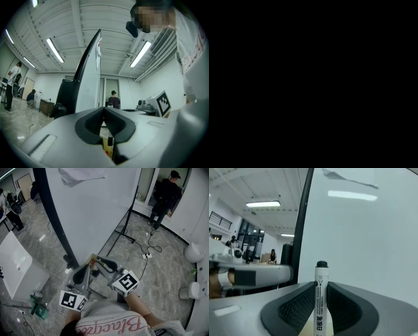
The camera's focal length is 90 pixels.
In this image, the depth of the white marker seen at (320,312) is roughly four inches.
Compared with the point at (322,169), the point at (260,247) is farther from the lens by one hundred fifty-two inches.
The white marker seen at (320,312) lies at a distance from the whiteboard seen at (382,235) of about nine inches.
